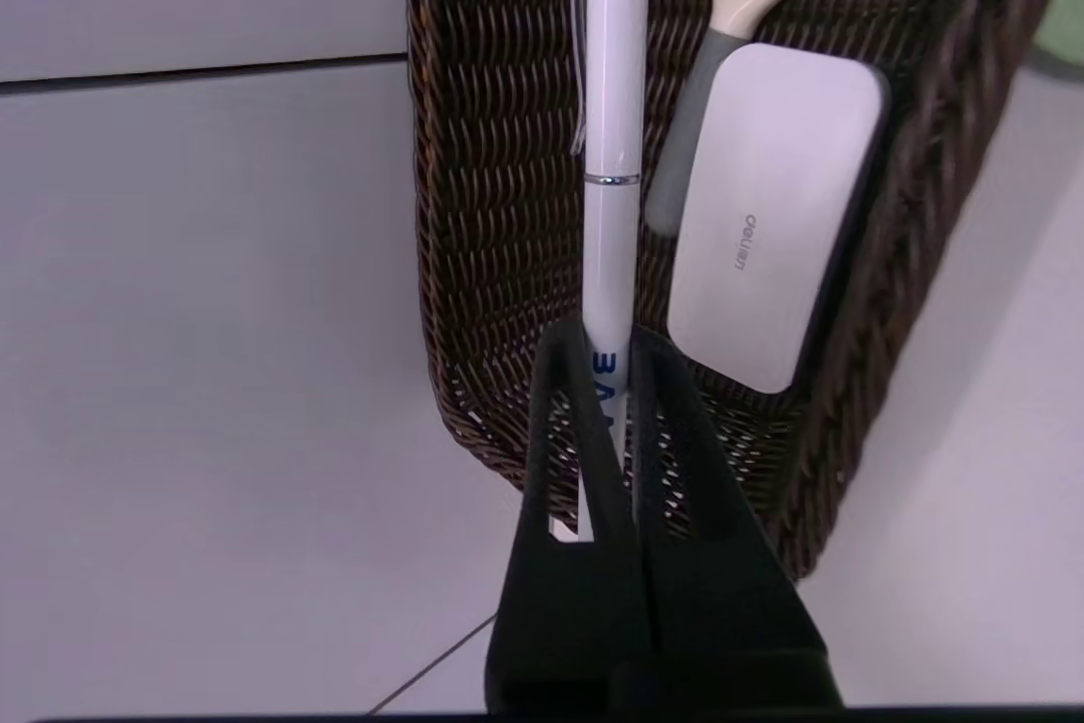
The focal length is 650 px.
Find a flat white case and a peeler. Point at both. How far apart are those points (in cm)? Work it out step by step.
Flat white case: pixel (773, 220), depth ≈ 23.2 cm
Peeler: pixel (689, 141), depth ≈ 25.1 cm
Offset across the image ≈ 4.4 cm
Depth offset = 25.1 − 23.2 = 1.9 cm
Straight-line distance = √(offset across the image² + depth offset²) = √(4.4² + 1.9²) = 4.8 cm
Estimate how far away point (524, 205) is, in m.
0.30
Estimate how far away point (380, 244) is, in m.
0.28
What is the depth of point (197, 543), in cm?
27.3
